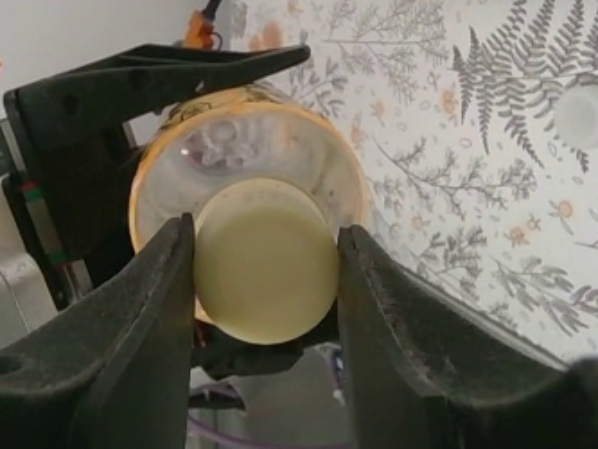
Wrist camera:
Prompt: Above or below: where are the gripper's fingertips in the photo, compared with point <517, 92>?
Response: below

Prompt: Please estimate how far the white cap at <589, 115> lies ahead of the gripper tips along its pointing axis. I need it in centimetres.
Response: 16.2 centimetres

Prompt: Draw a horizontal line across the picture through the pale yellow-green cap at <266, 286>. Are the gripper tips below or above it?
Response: above

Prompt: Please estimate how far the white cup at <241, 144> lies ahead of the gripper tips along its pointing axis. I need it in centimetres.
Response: 3.0 centimetres

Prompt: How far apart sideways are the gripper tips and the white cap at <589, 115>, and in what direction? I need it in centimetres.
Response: 16.0 centimetres right

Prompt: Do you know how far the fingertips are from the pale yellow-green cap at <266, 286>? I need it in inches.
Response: 0.5 inches

